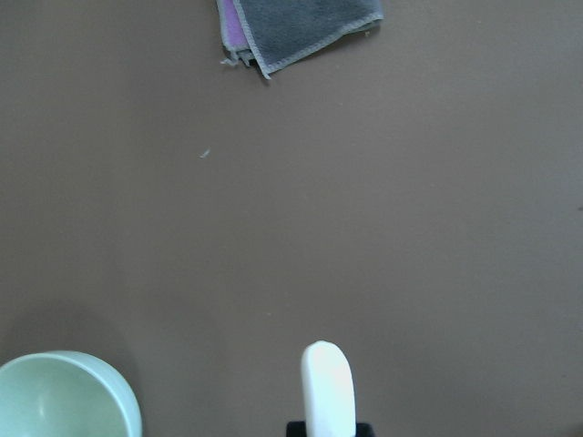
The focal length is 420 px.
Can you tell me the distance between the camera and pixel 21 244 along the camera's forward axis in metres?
0.380

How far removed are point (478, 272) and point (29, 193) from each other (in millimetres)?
392

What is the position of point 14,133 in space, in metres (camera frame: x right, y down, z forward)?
(-0.253, -0.076, 0.381)

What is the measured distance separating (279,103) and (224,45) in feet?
0.226

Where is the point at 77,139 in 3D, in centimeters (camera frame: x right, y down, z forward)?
(-19.1, -6.9, 37.4)

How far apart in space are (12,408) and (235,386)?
0.184m

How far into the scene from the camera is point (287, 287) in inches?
13.81

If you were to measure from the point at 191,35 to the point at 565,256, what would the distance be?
0.353 metres

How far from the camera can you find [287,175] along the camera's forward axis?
0.351 metres

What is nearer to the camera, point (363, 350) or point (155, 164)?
point (363, 350)

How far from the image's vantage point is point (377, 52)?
13.49 inches

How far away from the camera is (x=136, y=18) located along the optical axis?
14.49 inches

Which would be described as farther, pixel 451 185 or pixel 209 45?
pixel 209 45

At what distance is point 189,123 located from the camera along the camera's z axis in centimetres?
36.2

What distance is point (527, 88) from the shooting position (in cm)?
32.9

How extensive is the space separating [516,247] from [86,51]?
0.399m

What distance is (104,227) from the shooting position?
14.58 inches

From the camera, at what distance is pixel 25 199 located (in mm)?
379

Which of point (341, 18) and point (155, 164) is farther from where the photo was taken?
point (155, 164)

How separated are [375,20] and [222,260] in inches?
9.08

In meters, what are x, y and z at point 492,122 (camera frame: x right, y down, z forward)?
(0.157, -0.075, 0.332)
